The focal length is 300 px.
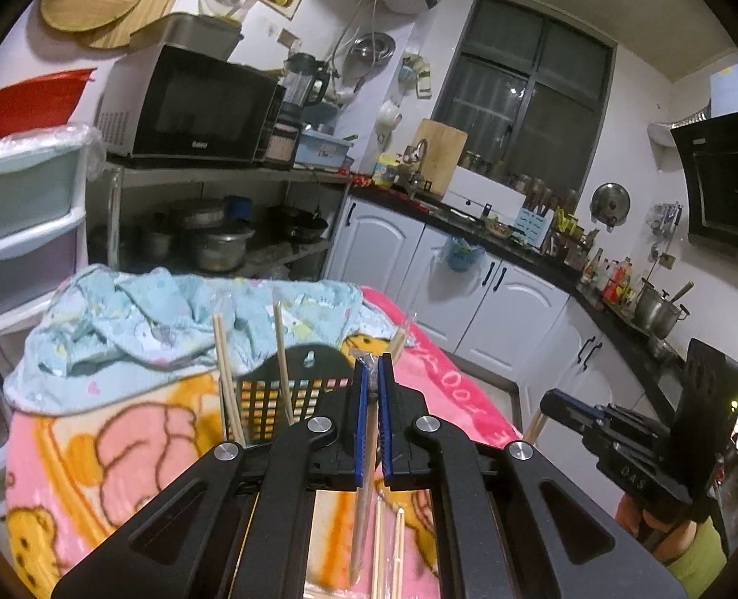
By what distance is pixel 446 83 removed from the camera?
63.21 inches

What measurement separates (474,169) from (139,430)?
2.06 meters

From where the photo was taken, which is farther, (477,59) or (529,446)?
(477,59)

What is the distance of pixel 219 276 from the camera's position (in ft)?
2.90

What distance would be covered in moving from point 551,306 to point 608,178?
1081mm

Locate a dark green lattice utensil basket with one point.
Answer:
[296, 390]

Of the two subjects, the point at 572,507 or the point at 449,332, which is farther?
the point at 449,332

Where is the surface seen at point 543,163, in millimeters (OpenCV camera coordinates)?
(1180, -916, 1607)

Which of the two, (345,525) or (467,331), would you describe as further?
(467,331)

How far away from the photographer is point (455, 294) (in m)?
1.46

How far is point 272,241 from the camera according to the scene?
127.5 cm

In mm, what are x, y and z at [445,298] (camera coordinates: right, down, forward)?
(393, -7, 1488)

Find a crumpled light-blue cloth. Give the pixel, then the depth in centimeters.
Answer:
(176, 323), 37.2 centimeters

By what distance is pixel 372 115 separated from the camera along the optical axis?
60.68 inches

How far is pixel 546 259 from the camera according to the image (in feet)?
5.06

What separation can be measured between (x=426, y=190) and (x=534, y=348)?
1.18 m

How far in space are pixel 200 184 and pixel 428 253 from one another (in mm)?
1094

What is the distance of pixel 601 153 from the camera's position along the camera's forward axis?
1353mm

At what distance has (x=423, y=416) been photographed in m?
0.08
